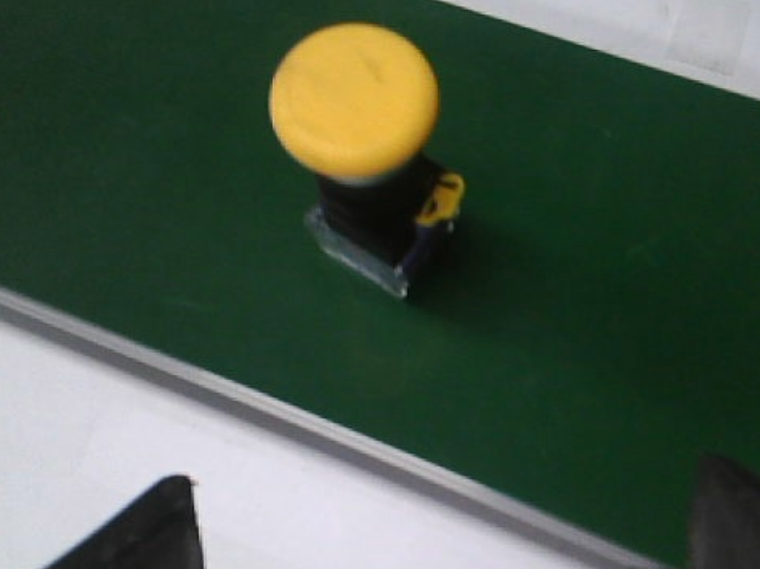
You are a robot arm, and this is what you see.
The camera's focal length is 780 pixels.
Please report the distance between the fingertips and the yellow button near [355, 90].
around 0.094 m
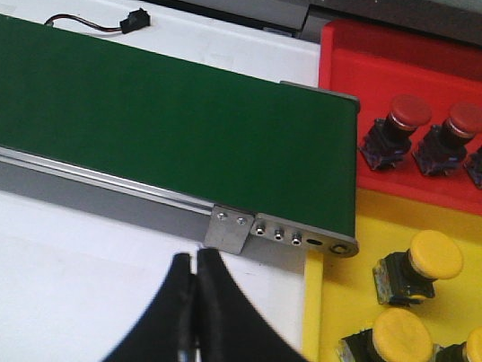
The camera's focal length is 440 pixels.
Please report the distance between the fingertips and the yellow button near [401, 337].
around 0.232 m
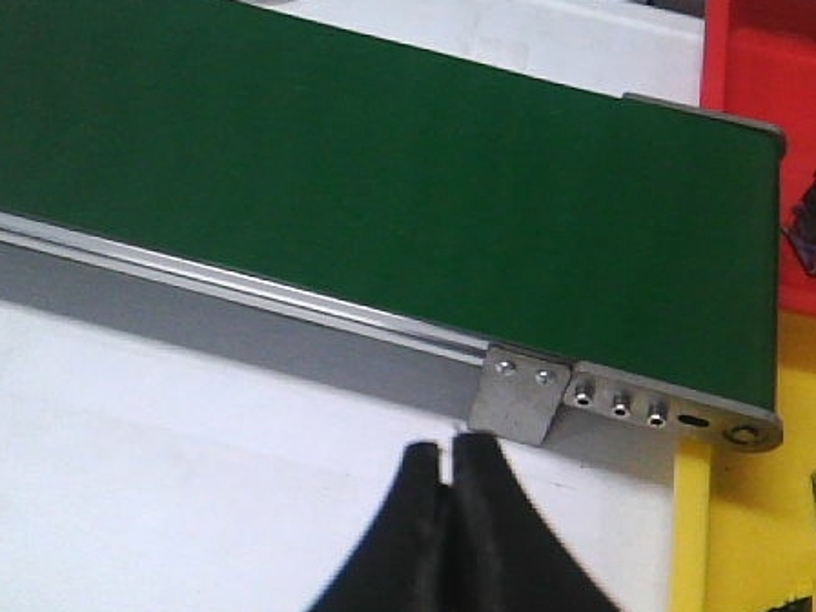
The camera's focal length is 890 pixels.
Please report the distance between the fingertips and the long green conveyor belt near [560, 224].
around 0.270 m
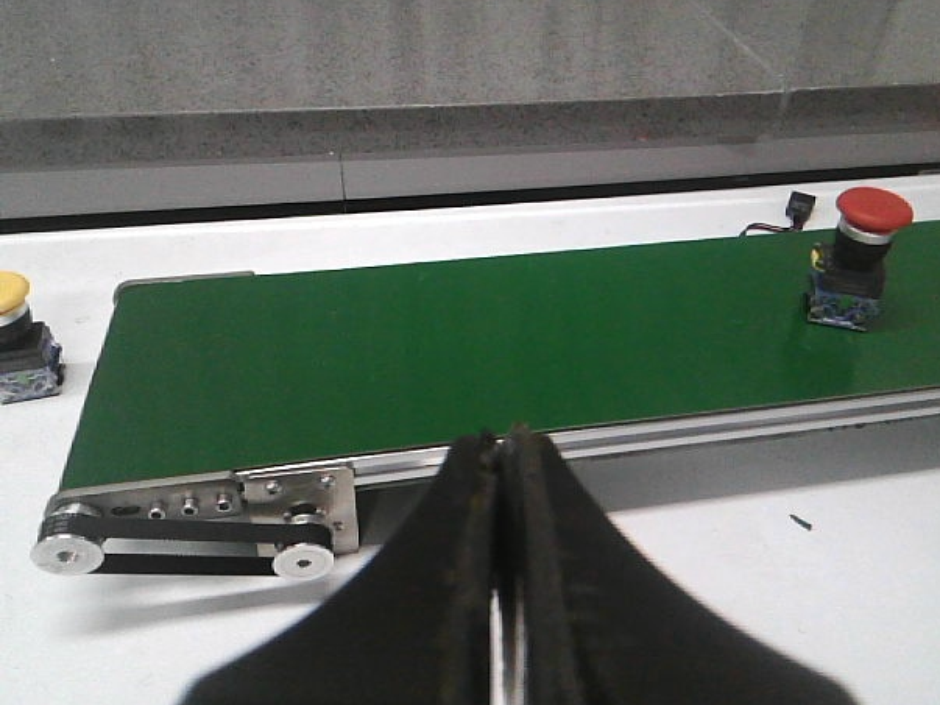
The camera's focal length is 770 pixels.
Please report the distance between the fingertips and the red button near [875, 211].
around 0.382 m
